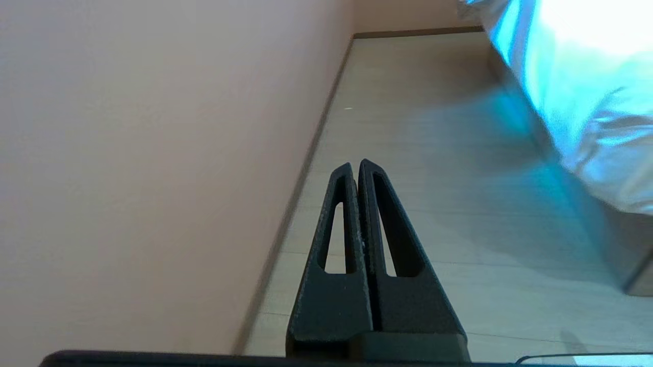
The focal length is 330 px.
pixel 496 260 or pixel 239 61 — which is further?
pixel 496 260

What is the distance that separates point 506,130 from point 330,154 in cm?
74.0

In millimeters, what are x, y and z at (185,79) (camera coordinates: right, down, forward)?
(-230, -178, 545)

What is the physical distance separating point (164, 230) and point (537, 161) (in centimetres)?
123.5

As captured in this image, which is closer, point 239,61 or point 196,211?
point 196,211

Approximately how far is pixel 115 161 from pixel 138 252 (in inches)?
5.03

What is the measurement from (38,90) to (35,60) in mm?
28

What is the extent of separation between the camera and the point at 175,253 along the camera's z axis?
1.751 ft

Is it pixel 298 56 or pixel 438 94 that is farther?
pixel 438 94

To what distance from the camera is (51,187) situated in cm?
33.4

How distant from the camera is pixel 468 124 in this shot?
145.2 centimetres

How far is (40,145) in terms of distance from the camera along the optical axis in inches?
12.69

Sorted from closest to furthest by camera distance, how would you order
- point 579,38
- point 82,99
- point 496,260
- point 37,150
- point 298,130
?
1. point 37,150
2. point 82,99
3. point 579,38
4. point 496,260
5. point 298,130

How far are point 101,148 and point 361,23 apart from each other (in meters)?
2.565

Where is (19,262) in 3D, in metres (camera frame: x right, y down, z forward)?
(-0.283, 0.069, 0.308)

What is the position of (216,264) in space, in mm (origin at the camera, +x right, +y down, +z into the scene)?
(-217, 150, 659)

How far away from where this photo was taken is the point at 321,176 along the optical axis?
1.274 meters

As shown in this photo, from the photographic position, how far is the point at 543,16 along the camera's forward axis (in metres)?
0.853

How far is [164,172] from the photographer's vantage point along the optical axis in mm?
503

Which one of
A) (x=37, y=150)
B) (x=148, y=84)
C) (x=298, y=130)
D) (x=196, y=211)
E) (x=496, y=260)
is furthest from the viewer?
(x=298, y=130)

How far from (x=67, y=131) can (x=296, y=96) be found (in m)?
0.862

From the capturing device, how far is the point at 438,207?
1.076m

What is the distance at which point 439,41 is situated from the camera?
2.325m
